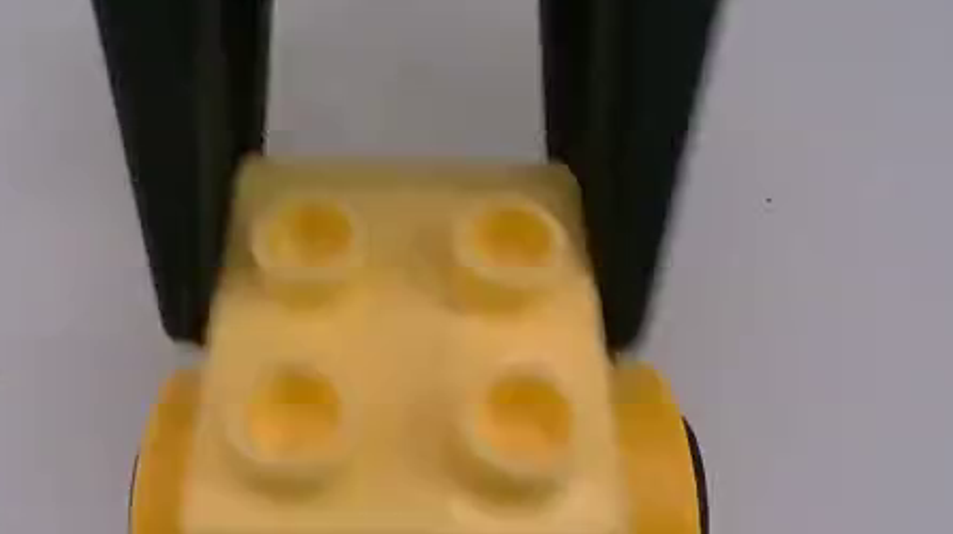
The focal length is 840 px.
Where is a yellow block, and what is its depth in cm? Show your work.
Pixel: (404, 451)
Endpoints: (203, 384), (609, 390)
Apparent size = √((609 − 203)² + (390 − 384)²) = 406 px
Physical size ≈ 3.3 cm
Distance from the camera = focal length × physical size / apparent size = 840 × 3.3 / 406 = 6.8 cm
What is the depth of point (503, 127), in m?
0.16
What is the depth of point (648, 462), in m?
0.08
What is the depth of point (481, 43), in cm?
18.1
